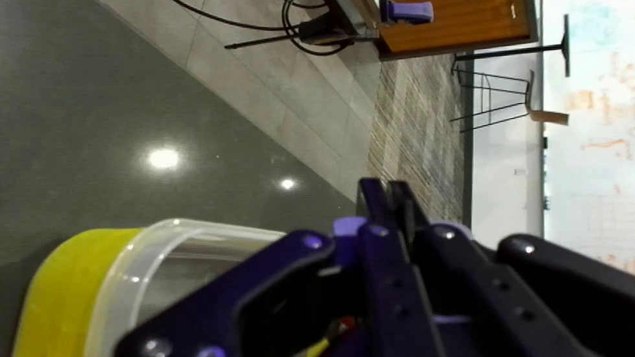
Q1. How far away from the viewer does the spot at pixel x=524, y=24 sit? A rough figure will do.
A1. approx. 2.4 m

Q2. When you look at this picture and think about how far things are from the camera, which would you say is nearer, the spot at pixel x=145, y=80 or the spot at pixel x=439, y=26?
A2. the spot at pixel x=145, y=80

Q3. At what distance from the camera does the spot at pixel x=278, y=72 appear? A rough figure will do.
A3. approx. 1.9 m

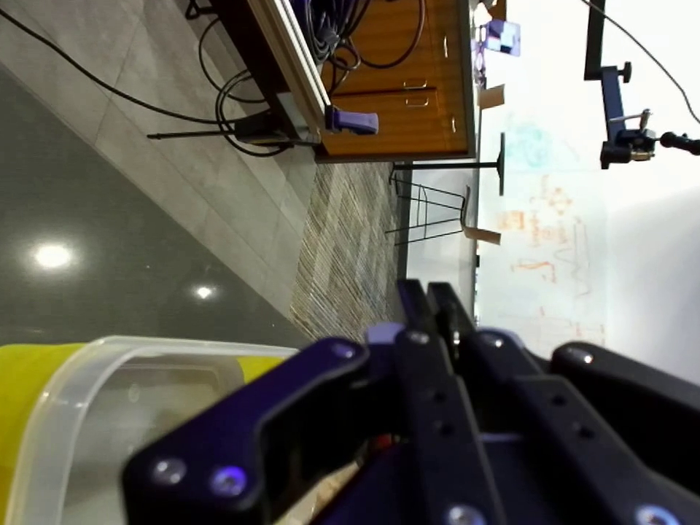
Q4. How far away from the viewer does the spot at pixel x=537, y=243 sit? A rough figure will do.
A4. approx. 5.1 m

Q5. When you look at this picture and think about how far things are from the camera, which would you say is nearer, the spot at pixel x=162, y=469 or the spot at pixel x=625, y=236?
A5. the spot at pixel x=162, y=469

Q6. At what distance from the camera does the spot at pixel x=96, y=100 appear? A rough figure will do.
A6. approx. 1.4 m

